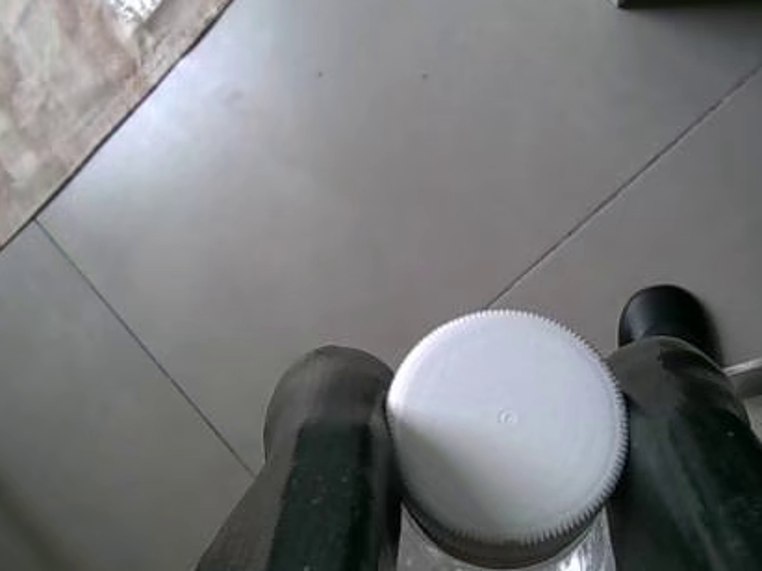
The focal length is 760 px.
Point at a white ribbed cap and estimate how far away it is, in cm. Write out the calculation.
Position in the image: (505, 408)
Opposite edges: (483, 313), (540, 561)
Size in the image = sqrt((540 - 483)^2 + (561 - 313)^2) = 254 px
Physical size ≈ 2.9 cm
Distance = focal length * physical size / size in the image = 760 * 2.9 / 254 = 8.7 cm
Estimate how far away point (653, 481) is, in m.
0.074
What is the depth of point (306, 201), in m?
0.646
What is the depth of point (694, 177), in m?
0.593
